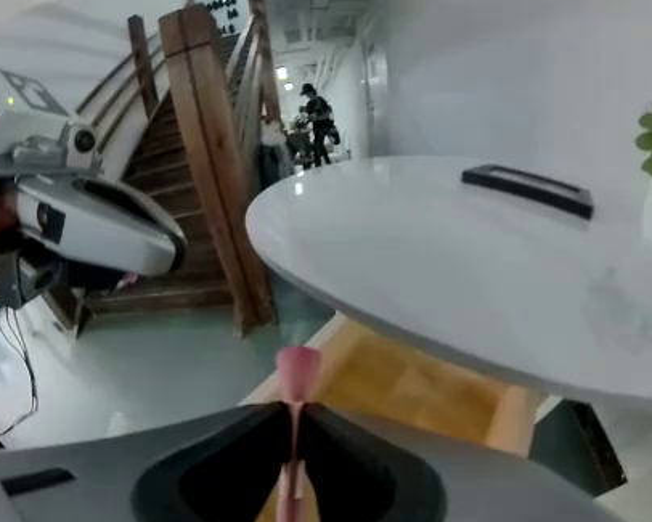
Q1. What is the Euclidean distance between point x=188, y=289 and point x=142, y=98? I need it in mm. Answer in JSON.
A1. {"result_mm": 2385}

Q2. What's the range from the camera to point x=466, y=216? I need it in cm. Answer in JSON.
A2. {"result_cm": 18.7}

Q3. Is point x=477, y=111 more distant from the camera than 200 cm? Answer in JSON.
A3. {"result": false}

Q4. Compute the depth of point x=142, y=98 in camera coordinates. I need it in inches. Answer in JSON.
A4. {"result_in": 75.0}

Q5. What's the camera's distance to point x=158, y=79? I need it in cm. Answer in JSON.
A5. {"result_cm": 210.0}

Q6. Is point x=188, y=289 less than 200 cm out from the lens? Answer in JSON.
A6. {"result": true}

